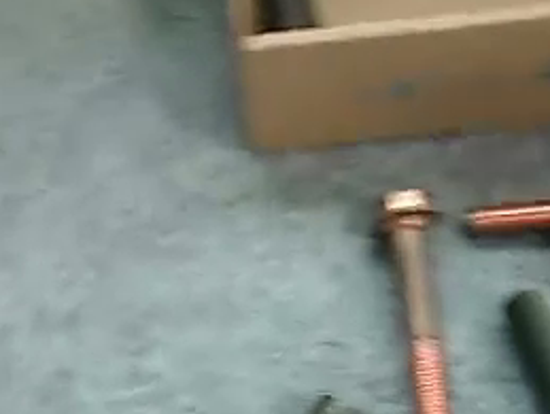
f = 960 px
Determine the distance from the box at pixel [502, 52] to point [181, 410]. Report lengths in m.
0.134m

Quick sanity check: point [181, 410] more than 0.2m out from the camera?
yep

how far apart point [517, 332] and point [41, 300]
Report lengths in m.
0.139m

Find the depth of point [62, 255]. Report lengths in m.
0.296m

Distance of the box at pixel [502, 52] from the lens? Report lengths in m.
0.282m

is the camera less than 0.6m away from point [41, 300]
yep

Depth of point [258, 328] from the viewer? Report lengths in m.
0.282m

